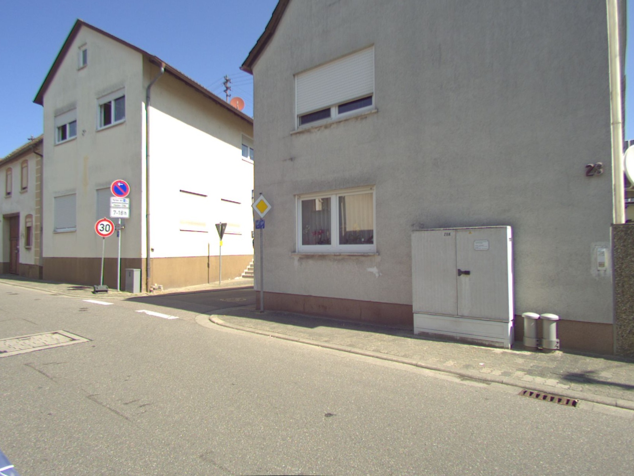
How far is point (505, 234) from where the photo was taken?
19.6 ft

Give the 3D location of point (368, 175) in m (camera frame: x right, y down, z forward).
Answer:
(0.98, -1.18, 7.74)

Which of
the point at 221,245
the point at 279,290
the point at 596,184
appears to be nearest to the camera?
the point at 596,184

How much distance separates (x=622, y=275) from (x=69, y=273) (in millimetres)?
17378

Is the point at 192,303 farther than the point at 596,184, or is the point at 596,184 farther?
the point at 192,303

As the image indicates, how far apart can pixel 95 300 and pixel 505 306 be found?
10.7 m

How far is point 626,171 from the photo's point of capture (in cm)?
573

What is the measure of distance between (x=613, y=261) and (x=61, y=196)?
18241mm

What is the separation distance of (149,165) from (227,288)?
17.6 ft

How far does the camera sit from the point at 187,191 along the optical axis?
15.5 m

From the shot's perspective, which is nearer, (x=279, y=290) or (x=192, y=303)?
(x=279, y=290)

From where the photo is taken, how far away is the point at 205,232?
54.4 feet

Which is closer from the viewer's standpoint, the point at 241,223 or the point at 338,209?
the point at 338,209

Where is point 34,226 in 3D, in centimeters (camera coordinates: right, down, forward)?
(-1333, -51, 1770)

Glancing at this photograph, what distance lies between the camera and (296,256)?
28.8 ft

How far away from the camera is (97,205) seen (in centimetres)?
1461

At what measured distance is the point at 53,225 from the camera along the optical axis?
16430 mm

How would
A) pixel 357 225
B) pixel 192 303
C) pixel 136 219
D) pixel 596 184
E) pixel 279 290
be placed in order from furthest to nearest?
pixel 136 219 → pixel 192 303 → pixel 279 290 → pixel 357 225 → pixel 596 184

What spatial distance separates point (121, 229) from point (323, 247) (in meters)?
10.1

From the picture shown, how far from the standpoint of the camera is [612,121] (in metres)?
5.50

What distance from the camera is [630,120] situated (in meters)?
5.46

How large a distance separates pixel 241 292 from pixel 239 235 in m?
5.79

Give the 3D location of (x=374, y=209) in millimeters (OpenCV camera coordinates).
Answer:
(1146, -559, 8157)
